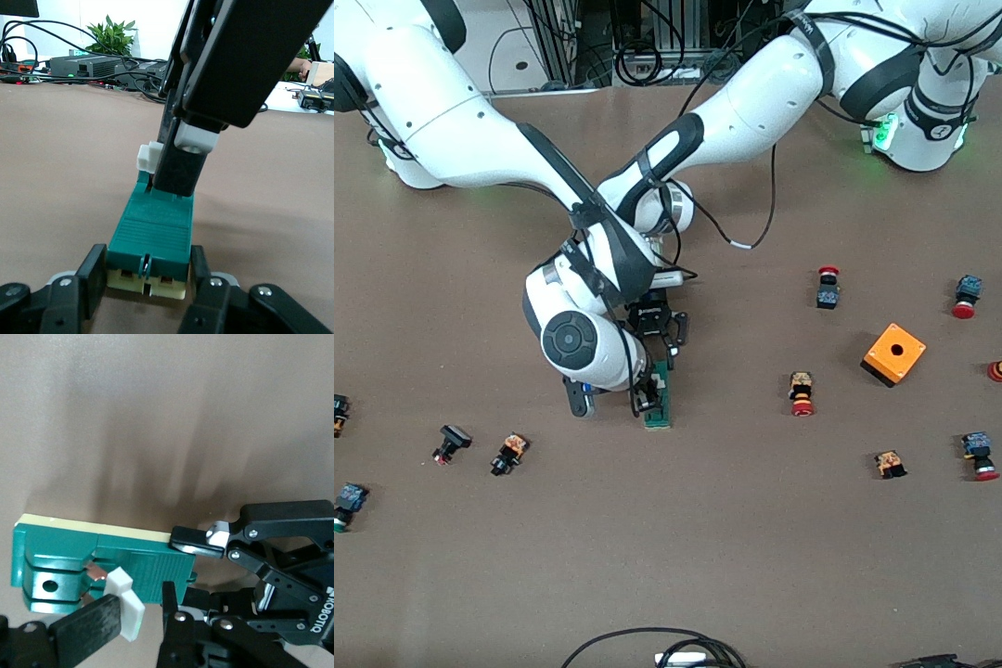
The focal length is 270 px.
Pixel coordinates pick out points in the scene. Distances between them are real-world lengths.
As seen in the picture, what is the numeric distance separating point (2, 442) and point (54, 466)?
3.3cm

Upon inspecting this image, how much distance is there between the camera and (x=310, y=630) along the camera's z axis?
0.18 m

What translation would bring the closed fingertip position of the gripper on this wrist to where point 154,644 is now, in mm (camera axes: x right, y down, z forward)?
(5, 69, 79)

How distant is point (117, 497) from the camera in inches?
7.34

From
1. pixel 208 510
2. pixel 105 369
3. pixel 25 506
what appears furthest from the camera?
pixel 208 510

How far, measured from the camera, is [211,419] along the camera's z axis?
178mm

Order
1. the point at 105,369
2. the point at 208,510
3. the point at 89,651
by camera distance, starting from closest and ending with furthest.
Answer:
1. the point at 89,651
2. the point at 105,369
3. the point at 208,510

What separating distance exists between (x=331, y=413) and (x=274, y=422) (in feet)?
0.14

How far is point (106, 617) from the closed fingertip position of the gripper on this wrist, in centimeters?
3.7

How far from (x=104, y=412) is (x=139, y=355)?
0.04 metres

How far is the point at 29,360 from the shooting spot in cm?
14.9

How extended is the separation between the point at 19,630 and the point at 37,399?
0.411 ft

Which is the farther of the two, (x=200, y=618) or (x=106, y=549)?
(x=200, y=618)

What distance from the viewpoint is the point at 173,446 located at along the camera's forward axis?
0.591ft

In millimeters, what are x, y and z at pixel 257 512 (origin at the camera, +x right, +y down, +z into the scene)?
(56, 7, 169)

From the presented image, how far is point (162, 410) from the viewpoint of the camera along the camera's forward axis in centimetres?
17.1

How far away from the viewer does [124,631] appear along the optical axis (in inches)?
5.77

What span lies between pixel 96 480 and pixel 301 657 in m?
0.28

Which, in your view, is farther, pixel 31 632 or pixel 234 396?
pixel 234 396

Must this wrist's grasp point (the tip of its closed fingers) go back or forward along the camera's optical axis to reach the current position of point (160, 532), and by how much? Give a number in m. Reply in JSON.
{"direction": "forward", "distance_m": 0.033}

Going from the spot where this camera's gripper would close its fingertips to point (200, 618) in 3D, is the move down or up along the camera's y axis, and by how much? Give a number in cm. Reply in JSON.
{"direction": "down", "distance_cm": 2.8}

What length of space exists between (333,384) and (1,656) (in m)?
0.23

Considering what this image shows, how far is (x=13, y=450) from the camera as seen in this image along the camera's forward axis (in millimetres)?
165

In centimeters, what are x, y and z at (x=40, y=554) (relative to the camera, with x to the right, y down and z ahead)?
(-7.0, 2.9, 14.5)

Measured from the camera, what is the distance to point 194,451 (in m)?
0.18

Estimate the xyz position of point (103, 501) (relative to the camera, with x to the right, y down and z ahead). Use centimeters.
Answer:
(-4.4, 0.1, 18.6)

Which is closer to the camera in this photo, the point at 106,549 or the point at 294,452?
the point at 106,549
